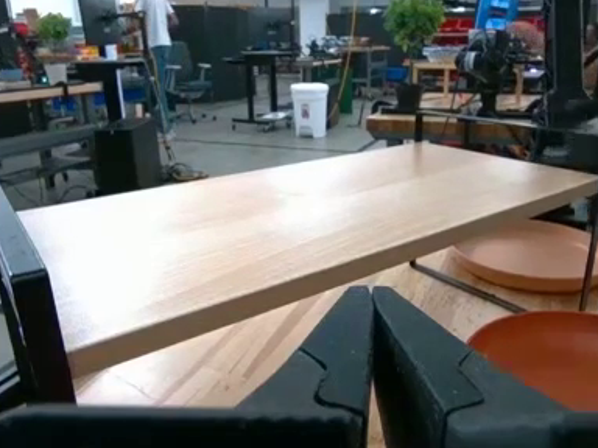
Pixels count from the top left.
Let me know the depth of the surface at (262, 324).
Approximately 18.9 in
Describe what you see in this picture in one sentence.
Your dark gripper is in front of a light wooden shelf with black metal supports on a wooden table, with reddish-orange plates at the right and a cluttered workshop with desks, plants and a person in the background.
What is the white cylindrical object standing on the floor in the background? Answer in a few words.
A white plastic bucket
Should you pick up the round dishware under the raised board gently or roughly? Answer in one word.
Gently
